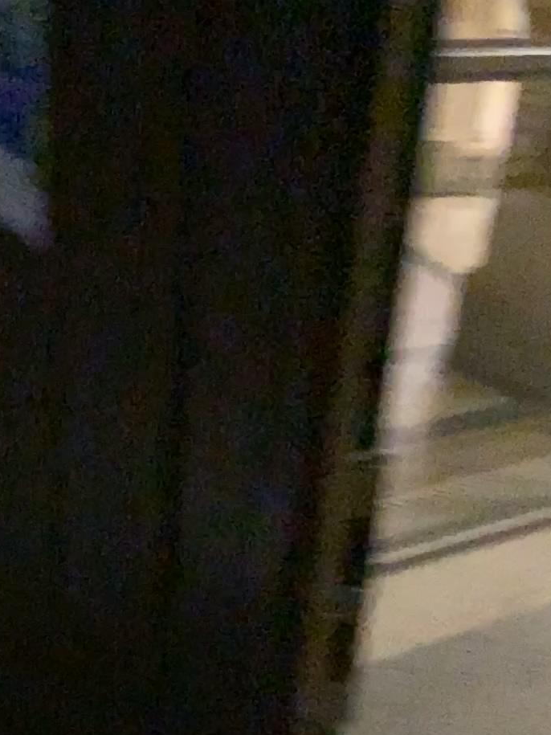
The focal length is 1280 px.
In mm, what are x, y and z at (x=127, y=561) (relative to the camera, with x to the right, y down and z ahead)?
(-118, 155, 1008)

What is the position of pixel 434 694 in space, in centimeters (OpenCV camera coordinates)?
(32, 65, 251)

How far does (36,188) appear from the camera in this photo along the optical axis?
104cm

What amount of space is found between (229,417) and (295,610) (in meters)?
0.14

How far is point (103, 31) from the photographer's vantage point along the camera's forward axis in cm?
92

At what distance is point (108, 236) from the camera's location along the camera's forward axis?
957mm

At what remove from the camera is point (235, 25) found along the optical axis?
79 cm

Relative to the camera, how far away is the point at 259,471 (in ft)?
2.70

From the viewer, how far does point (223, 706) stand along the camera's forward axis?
3.04 ft

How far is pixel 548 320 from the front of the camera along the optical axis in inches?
165

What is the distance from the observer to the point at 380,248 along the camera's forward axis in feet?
2.40

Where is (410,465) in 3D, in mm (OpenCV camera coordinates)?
(369, 268, 3495)

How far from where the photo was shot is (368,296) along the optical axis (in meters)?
0.74
